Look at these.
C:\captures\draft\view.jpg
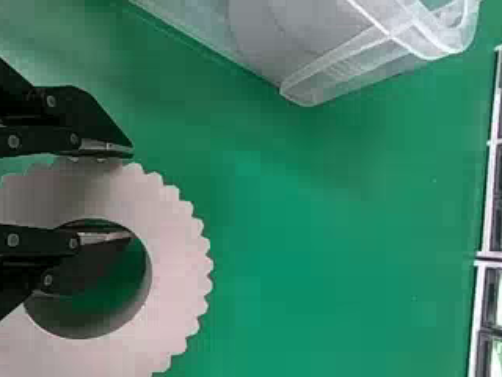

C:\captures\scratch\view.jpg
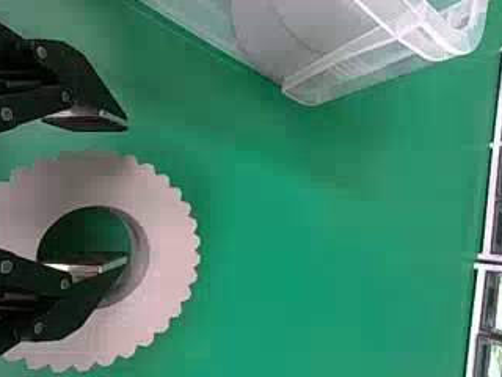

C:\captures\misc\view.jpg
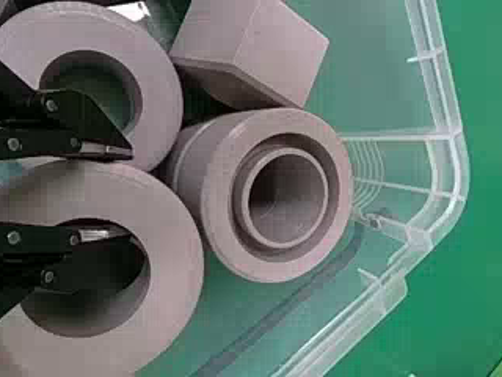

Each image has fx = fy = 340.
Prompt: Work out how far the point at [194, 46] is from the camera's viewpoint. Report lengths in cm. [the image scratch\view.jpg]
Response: 25.5 cm

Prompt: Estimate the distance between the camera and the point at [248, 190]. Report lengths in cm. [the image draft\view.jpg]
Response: 27.1 cm

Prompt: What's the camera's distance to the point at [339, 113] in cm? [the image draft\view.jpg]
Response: 32.9 cm

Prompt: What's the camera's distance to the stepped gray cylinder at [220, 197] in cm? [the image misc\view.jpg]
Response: 17.2 cm

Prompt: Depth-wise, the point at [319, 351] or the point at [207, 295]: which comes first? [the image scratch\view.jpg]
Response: The point at [207, 295]

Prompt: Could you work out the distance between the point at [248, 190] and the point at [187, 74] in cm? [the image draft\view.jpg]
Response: 9.9 cm

